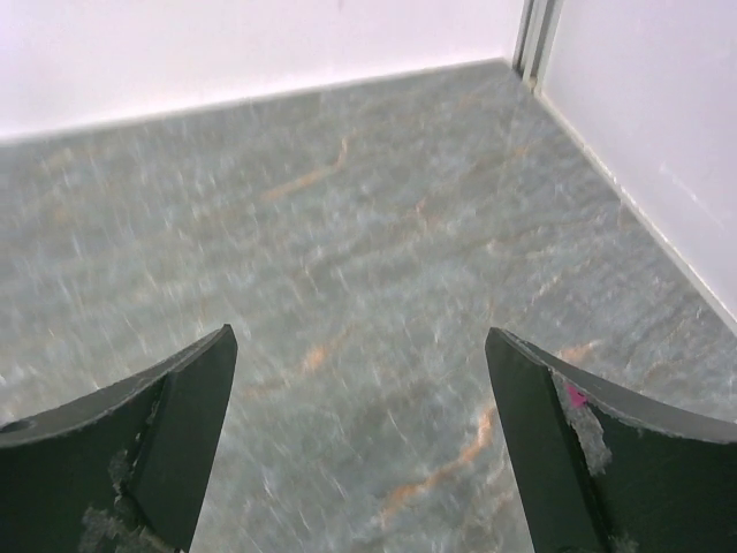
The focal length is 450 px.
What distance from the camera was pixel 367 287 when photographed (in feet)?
1.07

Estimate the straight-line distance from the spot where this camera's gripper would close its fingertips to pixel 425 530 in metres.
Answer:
0.14

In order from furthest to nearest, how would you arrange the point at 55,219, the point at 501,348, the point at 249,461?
the point at 55,219 > the point at 249,461 > the point at 501,348

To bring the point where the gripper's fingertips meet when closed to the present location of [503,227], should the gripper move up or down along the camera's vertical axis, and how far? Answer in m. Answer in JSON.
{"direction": "up", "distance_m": 0.060}

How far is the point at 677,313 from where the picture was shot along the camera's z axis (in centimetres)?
29.9

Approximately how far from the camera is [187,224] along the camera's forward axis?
14.96 inches

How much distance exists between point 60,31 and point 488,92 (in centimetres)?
42.6

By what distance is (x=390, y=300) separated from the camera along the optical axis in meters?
0.32

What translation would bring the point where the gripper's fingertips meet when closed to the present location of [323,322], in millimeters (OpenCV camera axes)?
(-28, 10, 162)

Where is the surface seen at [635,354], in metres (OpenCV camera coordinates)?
(0.170, 0.049, 0.283)

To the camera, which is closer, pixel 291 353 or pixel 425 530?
pixel 425 530

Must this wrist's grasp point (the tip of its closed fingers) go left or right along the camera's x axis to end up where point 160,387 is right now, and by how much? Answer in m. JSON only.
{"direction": "left", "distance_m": 0.043}

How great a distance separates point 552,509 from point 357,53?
0.50 meters

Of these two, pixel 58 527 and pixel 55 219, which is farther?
pixel 55 219

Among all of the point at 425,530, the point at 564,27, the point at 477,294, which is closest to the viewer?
the point at 425,530

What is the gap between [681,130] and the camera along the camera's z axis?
0.35 meters

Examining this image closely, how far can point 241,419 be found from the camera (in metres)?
0.27

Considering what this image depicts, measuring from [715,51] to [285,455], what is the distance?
0.40m

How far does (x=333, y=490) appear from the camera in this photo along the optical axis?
0.24 metres

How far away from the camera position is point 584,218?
1.170ft

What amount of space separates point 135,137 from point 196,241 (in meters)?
0.18

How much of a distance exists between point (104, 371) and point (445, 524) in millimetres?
235

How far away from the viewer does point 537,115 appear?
1.461 feet

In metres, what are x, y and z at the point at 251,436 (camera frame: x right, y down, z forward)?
(-0.068, 0.094, 0.265)

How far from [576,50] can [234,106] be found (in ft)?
1.20

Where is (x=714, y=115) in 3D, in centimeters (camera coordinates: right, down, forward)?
(25.2, -11.7, 32.3)

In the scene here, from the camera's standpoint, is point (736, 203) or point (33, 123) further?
point (33, 123)
